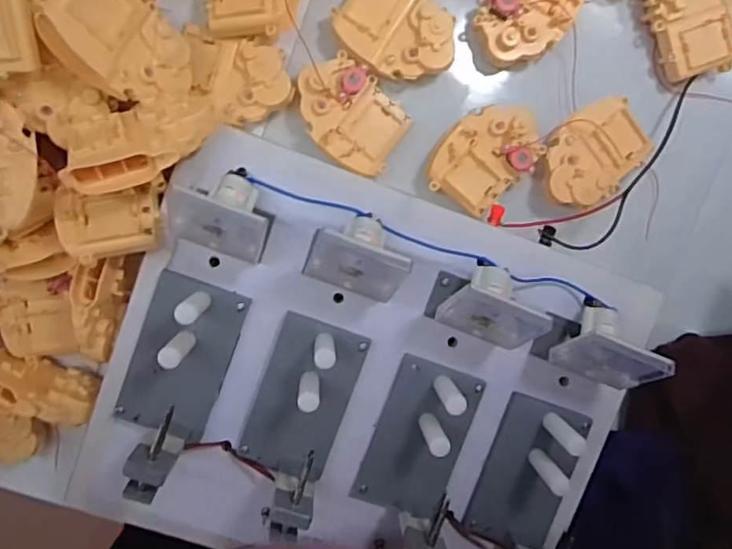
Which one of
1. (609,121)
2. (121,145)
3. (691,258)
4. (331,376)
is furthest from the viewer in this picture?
(691,258)

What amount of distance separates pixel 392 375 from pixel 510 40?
0.288 meters

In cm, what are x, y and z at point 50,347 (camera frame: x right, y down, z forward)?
(-26.1, 6.0, 46.6)

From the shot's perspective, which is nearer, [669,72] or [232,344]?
[232,344]

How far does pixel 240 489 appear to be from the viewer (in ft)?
1.487

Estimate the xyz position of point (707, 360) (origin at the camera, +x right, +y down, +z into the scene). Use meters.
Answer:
(0.309, 0.078, 0.513)

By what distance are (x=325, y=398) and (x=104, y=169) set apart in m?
0.225

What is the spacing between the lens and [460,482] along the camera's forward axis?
0.468 meters

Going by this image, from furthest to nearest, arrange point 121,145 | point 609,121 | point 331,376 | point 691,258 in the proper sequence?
point 691,258
point 609,121
point 331,376
point 121,145

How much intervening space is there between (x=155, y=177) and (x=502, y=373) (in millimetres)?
300

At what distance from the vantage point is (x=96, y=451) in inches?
17.25

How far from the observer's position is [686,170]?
0.520 m

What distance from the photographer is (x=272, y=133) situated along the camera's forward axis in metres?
0.481

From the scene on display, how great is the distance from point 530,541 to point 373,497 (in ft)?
0.440

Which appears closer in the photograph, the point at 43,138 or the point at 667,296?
the point at 43,138

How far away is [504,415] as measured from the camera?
462mm

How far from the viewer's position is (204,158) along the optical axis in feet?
1.369

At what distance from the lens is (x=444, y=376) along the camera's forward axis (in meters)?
0.445

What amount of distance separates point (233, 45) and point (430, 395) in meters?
0.317

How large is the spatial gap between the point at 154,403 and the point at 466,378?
0.791ft

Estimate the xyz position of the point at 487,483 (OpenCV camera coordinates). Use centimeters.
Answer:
(10.0, 17.1, 46.7)

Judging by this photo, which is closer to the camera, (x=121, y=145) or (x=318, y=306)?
(x=121, y=145)

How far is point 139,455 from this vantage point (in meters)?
0.368
